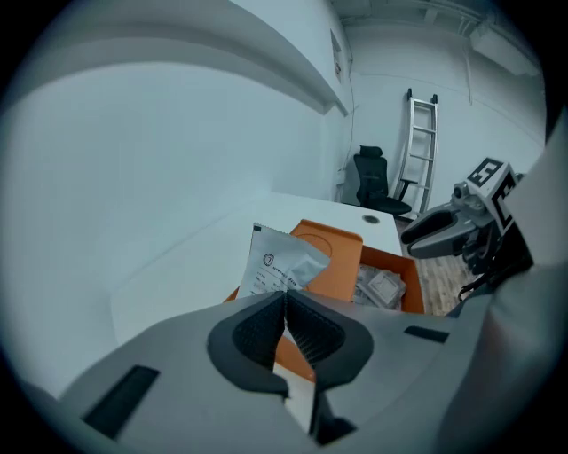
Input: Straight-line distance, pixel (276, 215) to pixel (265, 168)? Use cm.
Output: About 30.6 cm
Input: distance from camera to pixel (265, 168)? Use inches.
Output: About 25.8 in
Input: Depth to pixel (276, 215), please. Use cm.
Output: About 50.0 cm
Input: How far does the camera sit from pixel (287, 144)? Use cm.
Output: About 75.4 cm
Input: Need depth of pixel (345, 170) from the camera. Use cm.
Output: About 188.8 cm
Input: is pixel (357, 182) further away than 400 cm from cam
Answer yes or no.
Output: No
